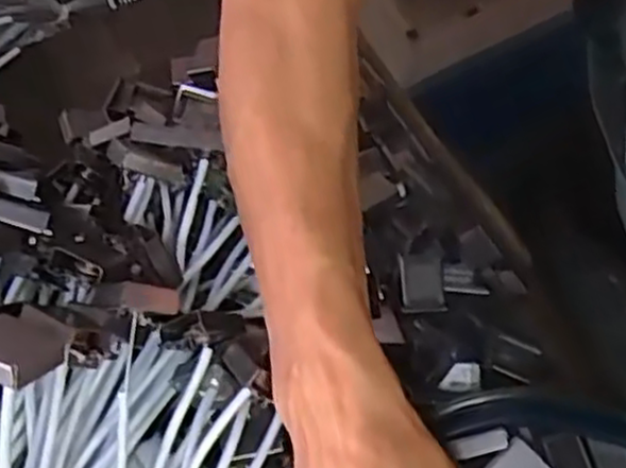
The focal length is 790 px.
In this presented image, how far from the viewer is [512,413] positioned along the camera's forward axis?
0.425m

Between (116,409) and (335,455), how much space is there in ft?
0.493

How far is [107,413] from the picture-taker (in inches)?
15.09

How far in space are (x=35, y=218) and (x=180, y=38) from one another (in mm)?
300

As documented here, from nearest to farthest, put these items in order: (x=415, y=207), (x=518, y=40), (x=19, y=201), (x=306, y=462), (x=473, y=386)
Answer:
(x=306, y=462)
(x=19, y=201)
(x=473, y=386)
(x=415, y=207)
(x=518, y=40)

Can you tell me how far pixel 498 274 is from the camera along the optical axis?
51.4cm

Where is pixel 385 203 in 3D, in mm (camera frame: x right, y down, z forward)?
(49, -21, 535)

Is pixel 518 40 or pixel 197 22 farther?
pixel 518 40

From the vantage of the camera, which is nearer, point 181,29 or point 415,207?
point 415,207

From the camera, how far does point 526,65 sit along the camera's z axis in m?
0.705

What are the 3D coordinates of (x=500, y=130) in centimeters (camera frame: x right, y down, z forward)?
(16.7, -9.3, 71.1)

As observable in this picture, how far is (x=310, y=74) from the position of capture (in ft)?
1.099

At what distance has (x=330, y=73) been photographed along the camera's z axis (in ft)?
1.103

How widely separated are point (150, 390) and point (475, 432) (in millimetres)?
173

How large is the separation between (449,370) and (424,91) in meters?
0.313

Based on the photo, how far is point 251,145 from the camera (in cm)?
33.7

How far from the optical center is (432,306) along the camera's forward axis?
1.611 feet

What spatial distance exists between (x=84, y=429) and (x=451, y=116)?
45.4 cm

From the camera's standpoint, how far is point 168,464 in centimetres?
38.5

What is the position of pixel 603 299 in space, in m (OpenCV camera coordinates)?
(0.158, 0.036, 0.436)

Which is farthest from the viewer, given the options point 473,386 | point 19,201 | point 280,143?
point 473,386

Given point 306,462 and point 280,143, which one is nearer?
point 306,462

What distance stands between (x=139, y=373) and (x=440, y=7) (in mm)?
474
